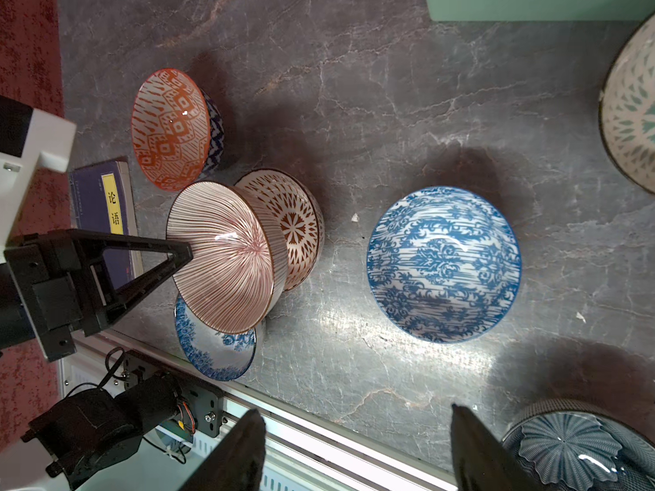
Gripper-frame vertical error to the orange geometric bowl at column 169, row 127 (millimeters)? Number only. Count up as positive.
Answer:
60
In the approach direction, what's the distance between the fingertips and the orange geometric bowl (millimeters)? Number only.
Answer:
323
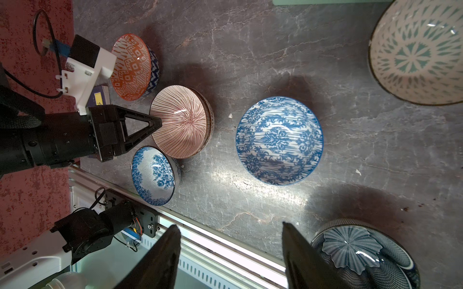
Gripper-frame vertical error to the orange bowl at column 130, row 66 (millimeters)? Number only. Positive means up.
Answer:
66
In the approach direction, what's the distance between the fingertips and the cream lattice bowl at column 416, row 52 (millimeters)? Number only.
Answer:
168
